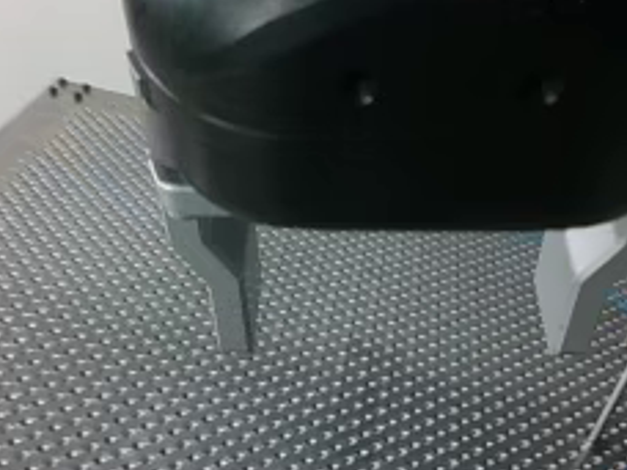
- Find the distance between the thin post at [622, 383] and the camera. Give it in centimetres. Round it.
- Estimated at 64 centimetres.
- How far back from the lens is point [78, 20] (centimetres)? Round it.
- Somewhere near 158 centimetres.
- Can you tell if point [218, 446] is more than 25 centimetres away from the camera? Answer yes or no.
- Yes.
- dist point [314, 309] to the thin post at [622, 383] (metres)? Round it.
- That's roughly 0.28 metres.
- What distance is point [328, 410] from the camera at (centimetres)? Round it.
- 65 centimetres or so.
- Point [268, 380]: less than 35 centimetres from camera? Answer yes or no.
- No.
